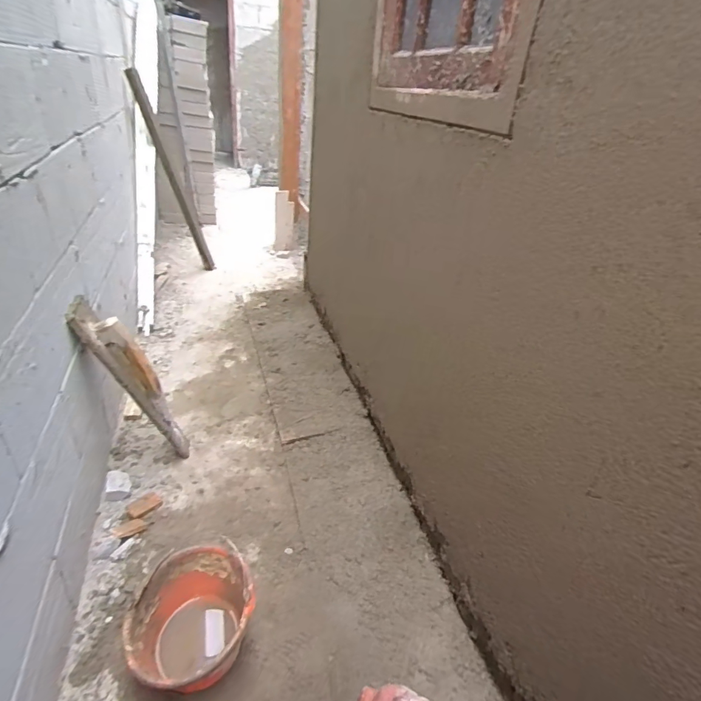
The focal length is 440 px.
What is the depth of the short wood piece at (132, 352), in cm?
113.7
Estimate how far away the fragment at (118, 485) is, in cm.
119.9
